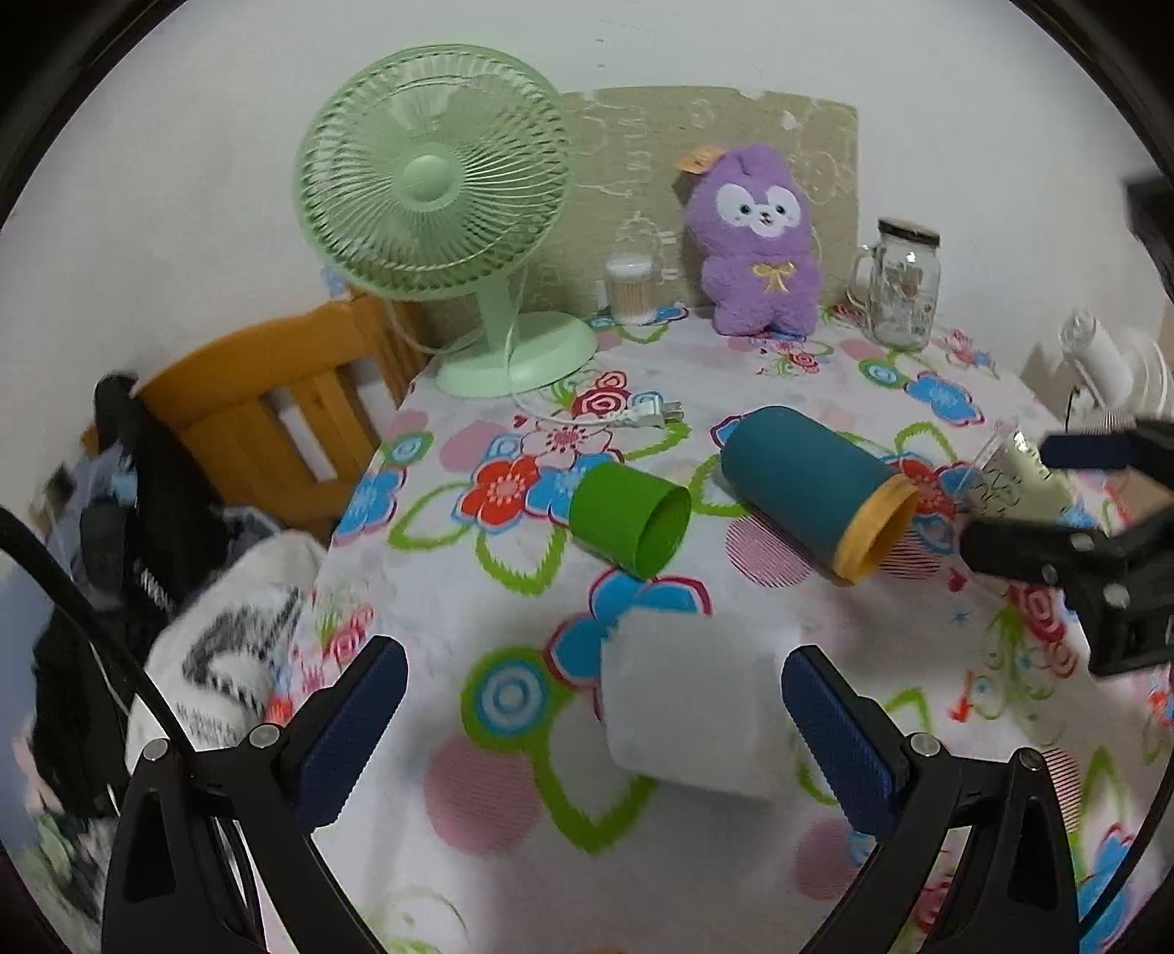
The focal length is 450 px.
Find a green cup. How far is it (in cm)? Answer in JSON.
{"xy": [629, 514], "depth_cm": 21.7}
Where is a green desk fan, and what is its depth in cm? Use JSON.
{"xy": [434, 170], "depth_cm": 22.6}
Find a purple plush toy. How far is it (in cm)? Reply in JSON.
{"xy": [748, 213], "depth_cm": 36.3}
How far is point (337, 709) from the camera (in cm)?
7.5
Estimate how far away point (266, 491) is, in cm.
67.1
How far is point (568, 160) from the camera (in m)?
0.265
